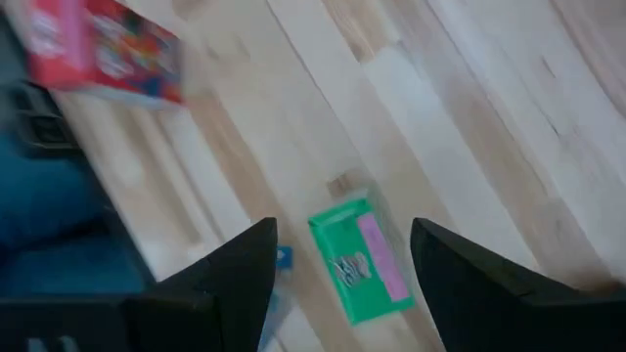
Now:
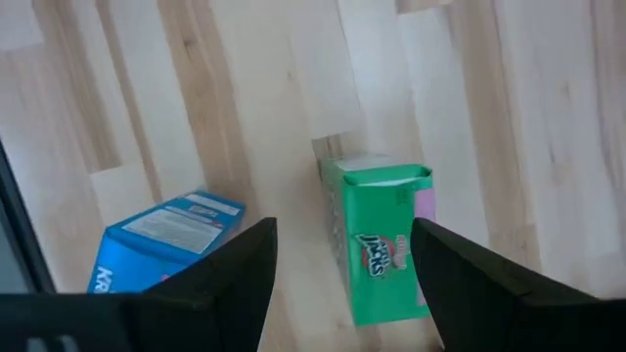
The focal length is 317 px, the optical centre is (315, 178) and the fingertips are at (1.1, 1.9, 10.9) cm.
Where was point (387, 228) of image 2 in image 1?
[347, 249]
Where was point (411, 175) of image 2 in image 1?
[352, 207]
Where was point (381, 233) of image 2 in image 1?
[344, 253]
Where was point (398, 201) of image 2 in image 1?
[346, 229]
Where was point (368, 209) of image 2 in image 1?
[333, 239]
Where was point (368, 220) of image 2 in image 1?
[336, 246]
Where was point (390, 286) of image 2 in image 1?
[365, 291]
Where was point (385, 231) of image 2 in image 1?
[347, 251]
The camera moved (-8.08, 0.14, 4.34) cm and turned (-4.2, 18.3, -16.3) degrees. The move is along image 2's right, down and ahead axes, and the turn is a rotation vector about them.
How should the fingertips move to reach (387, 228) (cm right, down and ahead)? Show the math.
Match in image 1: (347, 249)
Lens distortion: small
Without the rotation = (347, 249) rotated by (4.2, -18.3, 16.3) degrees = (228, 218)
Parallax in x = 228 - 387 = -159 px
Pixels from centre = 228 - 315 = -87 px
Depth = (focal length * move right - pixels from centre * move ahead) / parallax = (317 * (-8.08) - (-87) * 4.34) / (-159) = (-2561.36 - (-377.58)) / (-159) = -2183.78 / (-159) = 13.7 cm
Right of the camera = (x - centre x) * depth / focal length = (387 - 315) * 13.7 / 317 = 3.1 cm
Down from the camera = (y - centre y) * depth / focal length = (228 - 178) * 13.7 / 317 = 2.2 cm
From the fingertips = (right, down, depth) - fingertips = (3.1, 2.2, 13.7) - (1.1, 1.9, 10.9) = (2.0, 0.3, 2.8) cm
If I closed now, would that point be between the fingertips? no
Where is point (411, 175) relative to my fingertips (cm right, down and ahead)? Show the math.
Match in image 1: (352, 207)
Lens distortion: small
Without the rotation = (352, 207) rotated by (4.2, -18.3, 16.3) degrees = (245, 179)
Parallax in x = 245 - 411 = -166 px
Pixels from centre = 245 - 315 = -70 px
Depth = (focal length * move right - pixels from centre * move ahead) / parallax = (317 * (-8.08) - (-70) * 4.34) / (-166) = (-2561.36 - (-303.8)) / (-166) = -2257.56 / (-166) = 13.6 cm
Right of the camera = (x - centre x) * depth / focal length = (411 - 315) * 13.6 / 317 = 4.1 cm
Down from the camera = (y - centre y) * depth / focal length = (175 - 178) * 13.6 / 317 = -0.1 cm
From the fingertips = (right, down, depth) - fingertips = (4.1, -0.1, 13.6) - (1.1, 1.9, 10.9) = (3.0, -2.0, 2.7) cm
If I closed now, would that point be between the fingertips? no
